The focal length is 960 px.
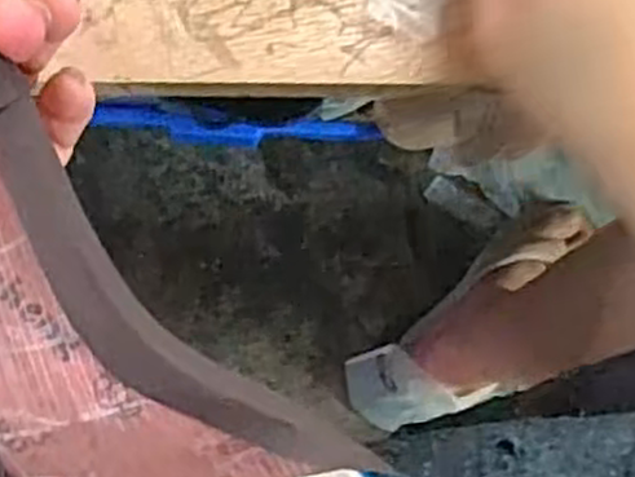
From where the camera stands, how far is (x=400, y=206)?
103.9 centimetres

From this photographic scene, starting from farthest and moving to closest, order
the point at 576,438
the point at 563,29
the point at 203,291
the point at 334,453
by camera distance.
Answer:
1. the point at 203,291
2. the point at 576,438
3. the point at 563,29
4. the point at 334,453

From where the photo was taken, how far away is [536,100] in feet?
0.980

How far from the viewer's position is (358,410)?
1008mm

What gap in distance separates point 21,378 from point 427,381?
2.441 ft

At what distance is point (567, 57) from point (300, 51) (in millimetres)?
88

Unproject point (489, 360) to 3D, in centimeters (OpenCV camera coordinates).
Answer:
(15.3, 11.1, 91.4)

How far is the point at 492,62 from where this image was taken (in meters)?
0.304

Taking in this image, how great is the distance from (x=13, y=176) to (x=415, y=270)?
33.02 inches

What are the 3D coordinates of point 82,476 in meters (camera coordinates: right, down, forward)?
(-0.060, 0.060, 0.238)

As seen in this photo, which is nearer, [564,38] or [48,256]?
[48,256]

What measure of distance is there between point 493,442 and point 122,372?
11.23 inches

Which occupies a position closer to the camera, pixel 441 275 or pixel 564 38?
pixel 564 38

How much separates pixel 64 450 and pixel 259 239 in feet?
2.607

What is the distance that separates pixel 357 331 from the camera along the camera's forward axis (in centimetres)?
102.8

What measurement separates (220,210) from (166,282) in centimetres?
9.7

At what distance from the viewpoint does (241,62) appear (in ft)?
1.064

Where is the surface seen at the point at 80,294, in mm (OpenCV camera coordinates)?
(-55, 13, 216)

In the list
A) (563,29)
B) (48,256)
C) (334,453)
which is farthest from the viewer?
(563,29)

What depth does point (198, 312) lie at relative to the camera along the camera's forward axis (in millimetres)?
1007

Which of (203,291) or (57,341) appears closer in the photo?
(57,341)

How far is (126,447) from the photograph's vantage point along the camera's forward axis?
0.230 meters

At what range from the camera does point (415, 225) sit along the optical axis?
1036 mm
